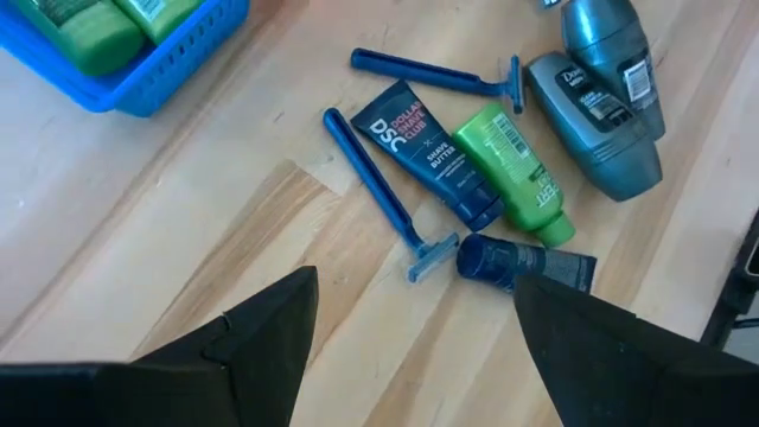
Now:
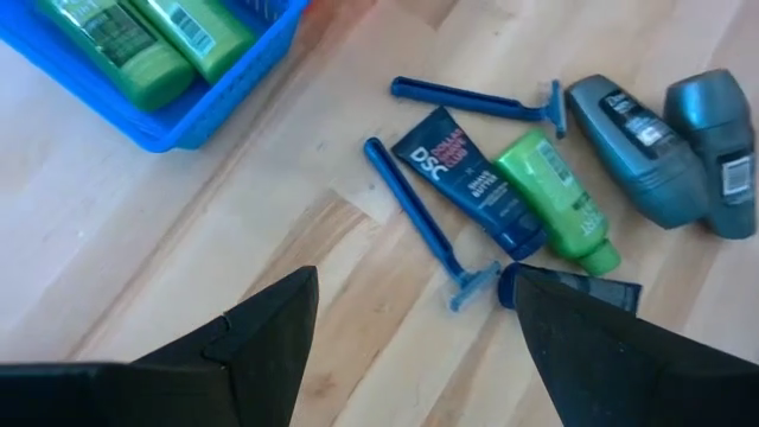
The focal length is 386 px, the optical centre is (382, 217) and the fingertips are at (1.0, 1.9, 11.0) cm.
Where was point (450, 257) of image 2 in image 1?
[409, 229]
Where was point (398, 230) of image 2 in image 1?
[357, 202]
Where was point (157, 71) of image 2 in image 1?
[100, 32]
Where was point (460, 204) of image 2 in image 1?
[419, 176]
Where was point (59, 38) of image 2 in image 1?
out of view
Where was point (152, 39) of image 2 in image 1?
out of view
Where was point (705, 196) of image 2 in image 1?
[653, 168]
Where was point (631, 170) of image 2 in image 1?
[585, 143]
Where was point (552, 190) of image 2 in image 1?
[509, 162]
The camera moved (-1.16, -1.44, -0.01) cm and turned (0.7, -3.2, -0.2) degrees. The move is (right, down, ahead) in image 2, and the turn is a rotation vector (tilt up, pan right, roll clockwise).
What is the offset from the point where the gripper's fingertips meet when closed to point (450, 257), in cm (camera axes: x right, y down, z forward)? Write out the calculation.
Same point in image 1: (409, 229)
Lens distortion: small
Without the rotation = (409, 229) rotated by (-0.7, 3.2, 0.2) degrees = (431, 234)
Parallax in y = 234 − 257 = -23 px
Pixels from centre = 234 − 217 = 17 px
Depth = (focal length × move down − pixels from centre × move ahead) ÷ parallax = (386 × (-1.44) − 17 × (-0.01)) ÷ (-23) = (-555.84 − (-0.17)) ÷ (-23) = -555.67 ÷ (-23) = 24.2 cm
Right of the camera = (x − centre x) × depth ÷ focal length = (450 − 382) × 24.2 ÷ 386 = 4.3 cm
Down from the camera = (y − centre y) × depth ÷ focal length = (257 − 217) × 24.2 ÷ 386 = 2.5 cm
From the fingertips = (right, down, depth) − fingertips = (4.3, 2.5, 24.2) − (1.0, 1.9, 11.0) = (3.3, 0.6, 13.2) cm
Between the fingers? no
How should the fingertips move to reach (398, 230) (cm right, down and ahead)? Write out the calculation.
Same point in image 1: (357, 202)
Lens distortion: small
Without the rotation = (357, 202) rotated by (-0.7, 3.2, 0.2) degrees = (379, 207)
Parallax in y = 207 − 230 = -23 px
Pixels from centre = 207 − 217 = -10 px
Depth = (focal length × move down − pixels from centre × move ahead) ÷ parallax = (386 × (-1.44) − (-10) × (-0.01)) ÷ (-23) = (-555.84 − 0.1) ÷ (-23) = -555.94 ÷ (-23) = 24.2 cm
Right of the camera = (x − centre x) × depth ÷ focal length = (398 − 382) × 24.2 ÷ 386 = 1.0 cm
Down from the camera = (y − centre y) × depth ÷ focal length = (230 − 217) × 24.2 ÷ 386 = 0.8 cm
From the fingertips = (right, down, depth) − fingertips = (1.0, 0.8, 24.2) − (1.0, 1.9, 11.0) = (0.0, -1.1, 13.2) cm
Between the fingers? no
